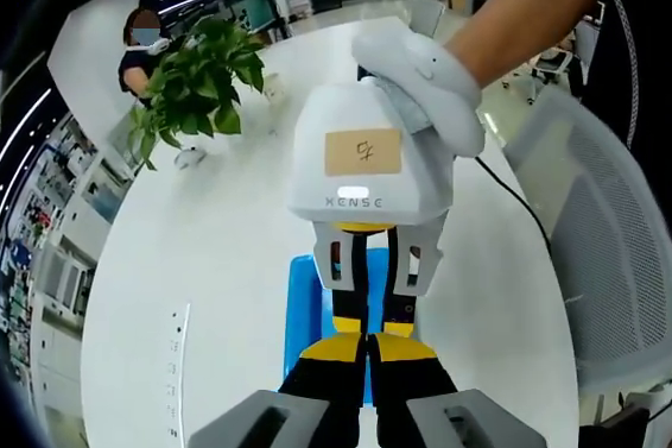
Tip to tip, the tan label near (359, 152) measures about 25mm.
